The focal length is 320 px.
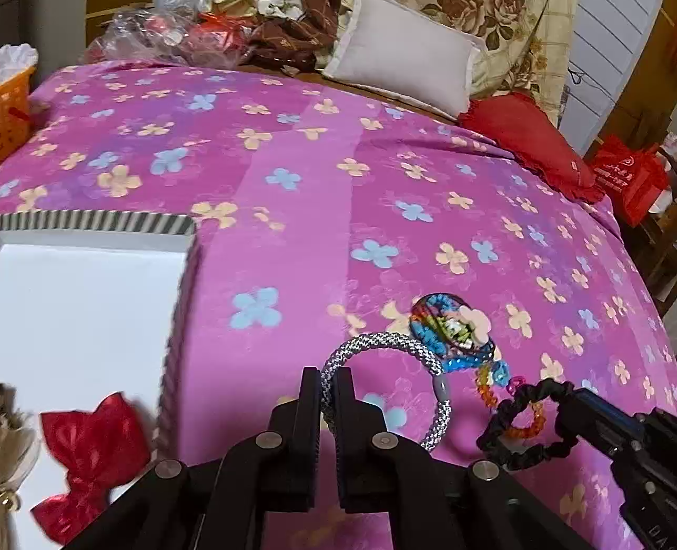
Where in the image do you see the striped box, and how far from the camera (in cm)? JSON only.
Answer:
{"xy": [91, 221], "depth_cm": 19.7}

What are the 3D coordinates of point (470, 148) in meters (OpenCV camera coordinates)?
(0.235, -0.228, 0.514)

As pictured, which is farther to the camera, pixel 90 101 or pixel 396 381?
pixel 90 101

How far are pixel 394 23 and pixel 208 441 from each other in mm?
1004

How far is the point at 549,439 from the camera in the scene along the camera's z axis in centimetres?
20.8

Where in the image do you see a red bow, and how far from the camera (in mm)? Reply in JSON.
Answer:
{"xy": [87, 457], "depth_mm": 106}

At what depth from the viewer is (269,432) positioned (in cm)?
7.9

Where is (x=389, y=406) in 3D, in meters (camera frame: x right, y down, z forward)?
(0.035, 0.087, 0.201)

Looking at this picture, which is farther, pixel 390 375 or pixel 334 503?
pixel 390 375

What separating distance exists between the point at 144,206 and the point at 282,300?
16.5 centimetres

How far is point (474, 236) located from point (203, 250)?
29.3 centimetres

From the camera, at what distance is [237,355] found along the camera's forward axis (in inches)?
7.75

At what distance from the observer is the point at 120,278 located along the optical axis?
20.4 centimetres

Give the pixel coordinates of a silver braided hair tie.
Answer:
(381, 346)

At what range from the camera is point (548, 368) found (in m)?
0.259

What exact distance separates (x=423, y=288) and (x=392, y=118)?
373mm

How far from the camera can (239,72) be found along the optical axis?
0.554 metres

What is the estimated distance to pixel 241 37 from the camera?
2.119 ft

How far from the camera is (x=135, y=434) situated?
119mm

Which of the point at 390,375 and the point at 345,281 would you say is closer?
the point at 390,375
